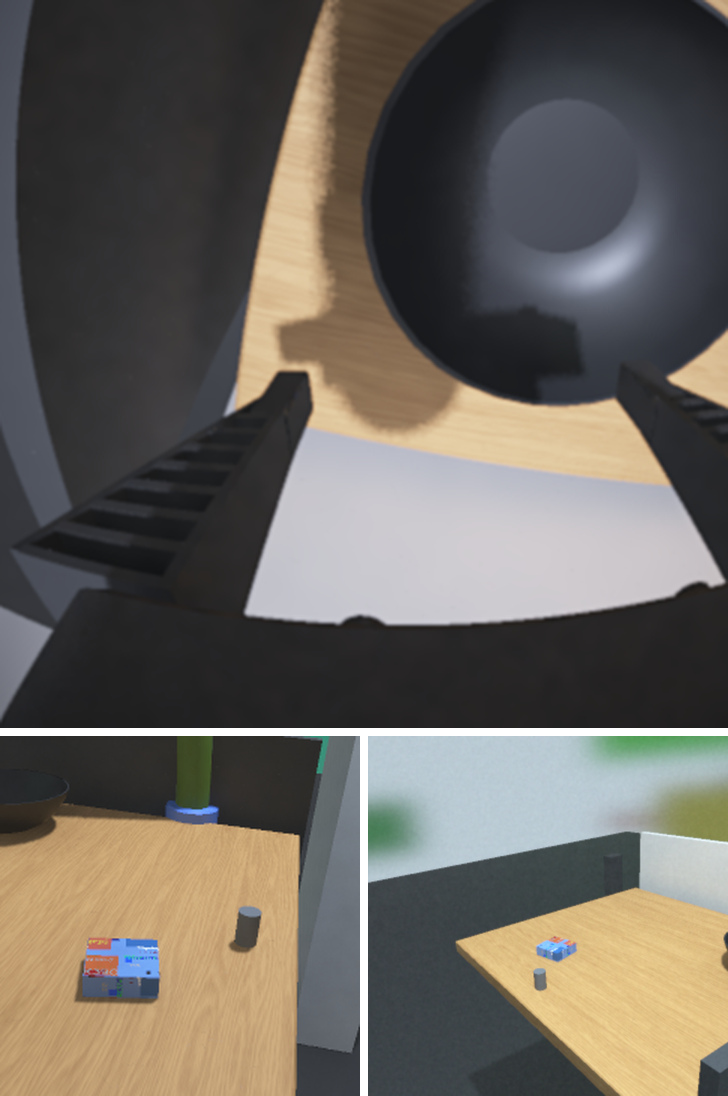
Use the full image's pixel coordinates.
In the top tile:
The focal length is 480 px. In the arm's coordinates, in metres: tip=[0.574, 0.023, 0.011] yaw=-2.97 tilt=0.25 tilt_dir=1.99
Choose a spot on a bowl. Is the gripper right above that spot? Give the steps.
Bowl: pixel (575, 184)
Going straight down, the gripper lands at: (434, 235)
Offset right in the image ≈ 0.071 m
Offset up in the image ≈ 0.019 m
Image right, in the arm's axes = (cos(yaw), sin(yaw)) = (cos(-2.97), sin(-2.97)) = (-0.985, -0.171)
Image up, in the arm's axes = (-sin(yaw), cos(yaw)) = (0.171, -0.985)
Move = offset right * image right + offset up * image up = 0.071 * (-0.985, -0.171) + 0.019 * (0.171, -0.985) = (-0.067, -0.031) m
Target = tip + move = (0.574, 0.023) + (-0.067, -0.031) = (0.507, -0.008) m
Length of the move = sqrt((-0.067)^2 + (-0.031)^2) = 0.074 m
Lined up (within 0.02 m)? 0.074 >= 0.02, so no
